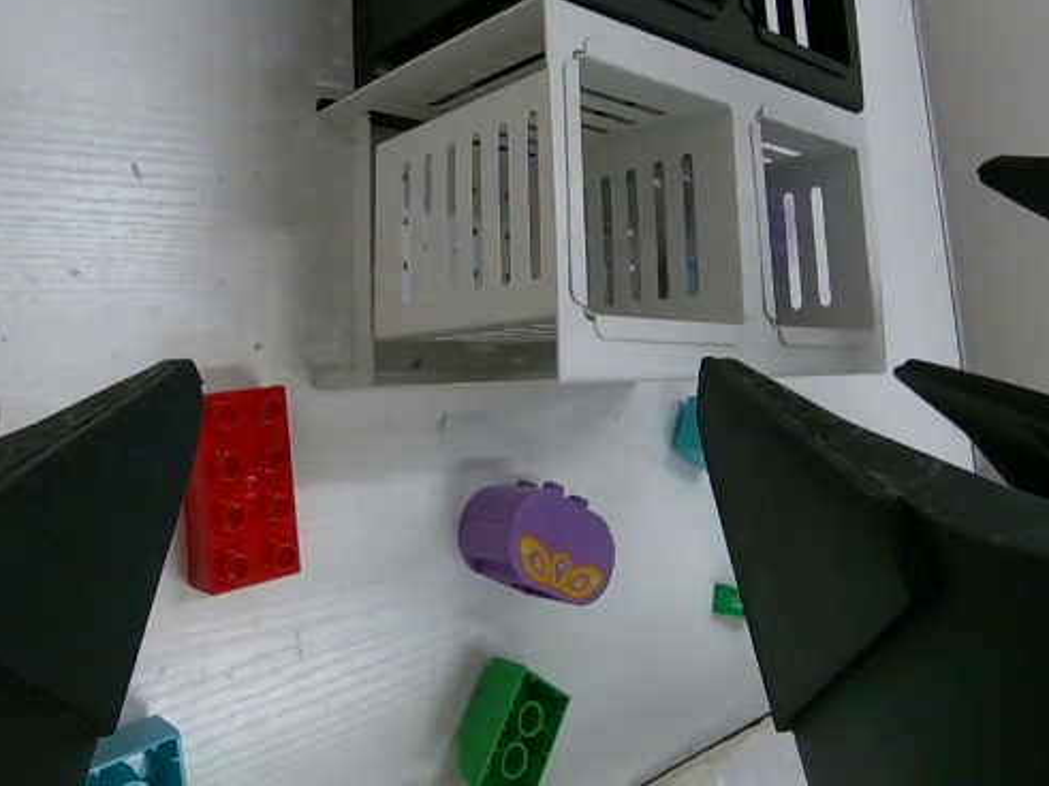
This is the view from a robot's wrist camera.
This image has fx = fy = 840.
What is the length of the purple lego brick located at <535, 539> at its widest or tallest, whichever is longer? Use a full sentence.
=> Judging from the image, the purple lego brick located at <535, 539> is about 6.9 cm long.
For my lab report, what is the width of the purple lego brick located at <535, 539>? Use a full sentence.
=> Width-wise, the purple lego brick located at <535, 539> comes in at 4.4 cm.
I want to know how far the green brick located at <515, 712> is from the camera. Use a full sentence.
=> Relative to the camera, the green brick located at <515, 712> sits at a depth of 33.0 cm.
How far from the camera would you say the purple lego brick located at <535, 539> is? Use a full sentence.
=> The depth of the purple lego brick located at <535, 539> is 33.2 cm.
